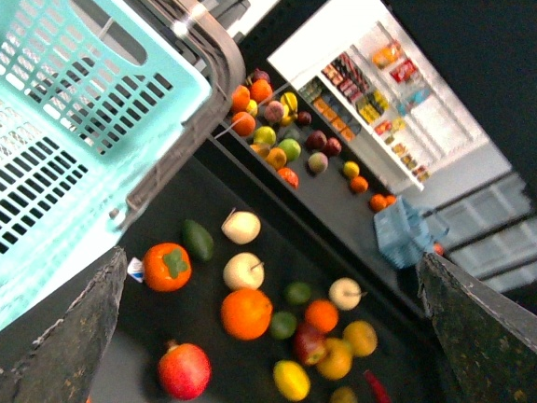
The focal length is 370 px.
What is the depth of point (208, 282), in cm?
76.1
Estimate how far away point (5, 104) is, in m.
0.444
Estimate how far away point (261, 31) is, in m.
0.799
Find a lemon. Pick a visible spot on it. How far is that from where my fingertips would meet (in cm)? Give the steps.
Where the fingertips would meet: at (271, 262), depth ≈ 10.2 cm
Lemon: at (291, 379), depth ≈ 73.6 cm
Ahead = object depth − fingertip depth = 73.6 − 10.2 = 63.4 cm
Right of the fingertips ≈ 9.6 cm
Down from the fingertips ≈ 36.8 cm
Total distance = √(ahead² + right² + down²) = √(63.4² + 9.6² + 36.8²) = 73.9 cm
